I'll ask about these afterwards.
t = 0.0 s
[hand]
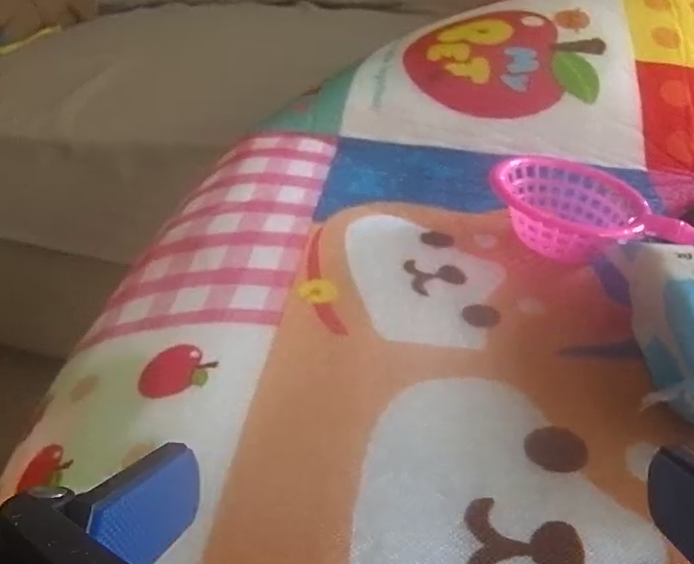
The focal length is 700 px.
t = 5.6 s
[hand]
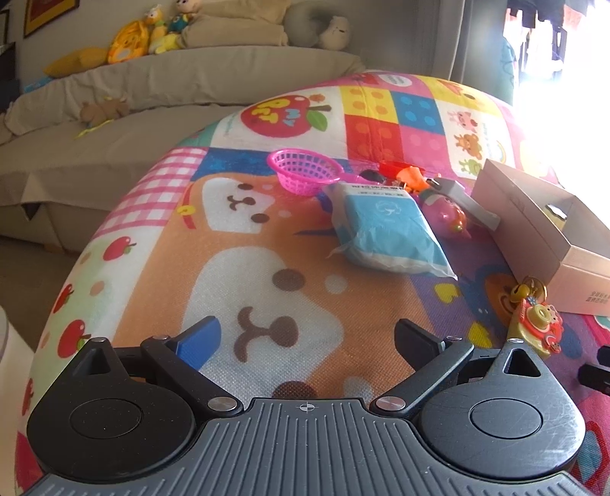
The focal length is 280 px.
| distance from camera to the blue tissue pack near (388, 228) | 7.4 in |
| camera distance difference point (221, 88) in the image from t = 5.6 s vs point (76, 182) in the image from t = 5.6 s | 15.3 in |
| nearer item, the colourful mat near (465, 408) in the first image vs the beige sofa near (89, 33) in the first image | The colourful mat |
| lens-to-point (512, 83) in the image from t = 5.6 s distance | 41.1 in |
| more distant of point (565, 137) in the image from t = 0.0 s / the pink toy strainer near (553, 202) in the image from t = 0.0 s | Point (565, 137) in the image from t = 0.0 s |
